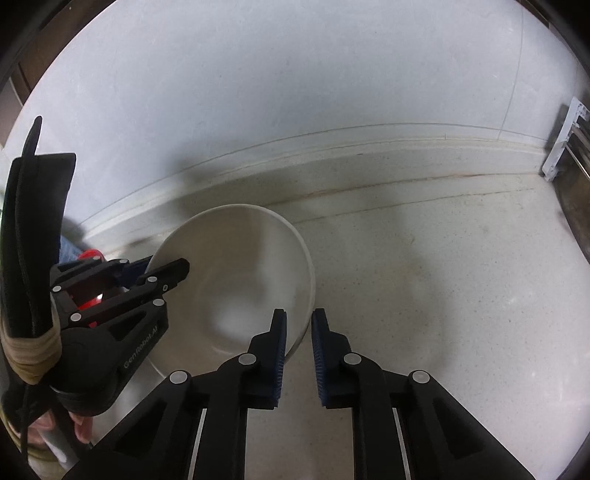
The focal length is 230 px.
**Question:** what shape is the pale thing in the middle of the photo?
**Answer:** it's rounded, like a short cylinder.

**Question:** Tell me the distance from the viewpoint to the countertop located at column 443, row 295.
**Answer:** Approx. 15.5 cm

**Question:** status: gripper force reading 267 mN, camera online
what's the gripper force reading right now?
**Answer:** it's 267 mN

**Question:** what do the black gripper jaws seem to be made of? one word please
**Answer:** plastic

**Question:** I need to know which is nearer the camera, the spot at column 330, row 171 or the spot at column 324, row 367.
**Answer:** The spot at column 324, row 367

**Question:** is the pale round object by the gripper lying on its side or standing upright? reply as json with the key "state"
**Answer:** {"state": "lying on its side"}

